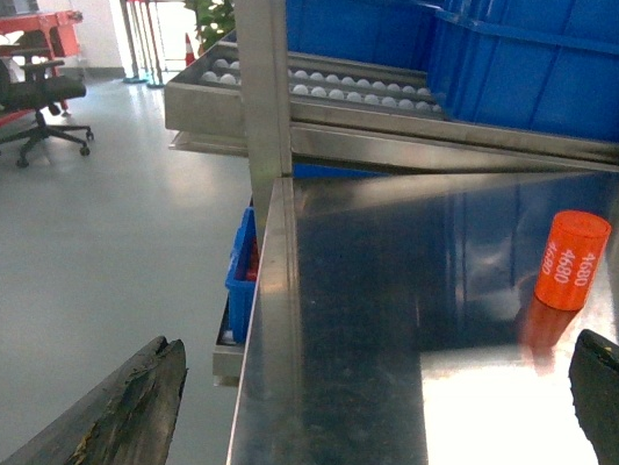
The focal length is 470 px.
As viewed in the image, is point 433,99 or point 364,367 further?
point 433,99

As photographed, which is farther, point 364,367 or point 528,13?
point 528,13

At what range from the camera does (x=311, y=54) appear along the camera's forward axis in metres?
1.186

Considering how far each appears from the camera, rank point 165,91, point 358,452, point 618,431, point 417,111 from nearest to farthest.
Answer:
point 618,431 → point 358,452 → point 165,91 → point 417,111

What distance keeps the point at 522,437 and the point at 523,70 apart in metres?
0.637

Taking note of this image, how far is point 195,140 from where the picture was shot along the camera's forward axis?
762mm

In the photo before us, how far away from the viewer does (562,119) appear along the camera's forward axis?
0.784m

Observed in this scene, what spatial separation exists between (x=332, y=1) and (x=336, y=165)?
577mm

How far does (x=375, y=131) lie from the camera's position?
75.2 cm

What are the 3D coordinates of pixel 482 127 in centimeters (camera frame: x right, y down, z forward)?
(28.2, -17.3, 74.8)

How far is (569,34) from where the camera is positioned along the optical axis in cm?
71.9

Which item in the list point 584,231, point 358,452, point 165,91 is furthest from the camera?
point 165,91

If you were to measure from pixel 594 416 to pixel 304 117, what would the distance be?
692 millimetres

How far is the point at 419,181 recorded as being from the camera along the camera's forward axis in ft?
2.313

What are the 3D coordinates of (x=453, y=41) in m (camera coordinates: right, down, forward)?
(0.269, -0.359, 0.862)

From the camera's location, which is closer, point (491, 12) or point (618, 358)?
point (618, 358)

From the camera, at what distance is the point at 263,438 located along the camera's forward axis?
1.029ft

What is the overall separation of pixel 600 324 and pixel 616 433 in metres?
0.385

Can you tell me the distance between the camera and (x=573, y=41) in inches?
27.94

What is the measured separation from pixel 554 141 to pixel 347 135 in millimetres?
349

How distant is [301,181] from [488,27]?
37.6 centimetres

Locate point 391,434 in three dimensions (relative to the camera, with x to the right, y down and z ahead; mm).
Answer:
(57, 139, 314)

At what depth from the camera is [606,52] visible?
2.343ft
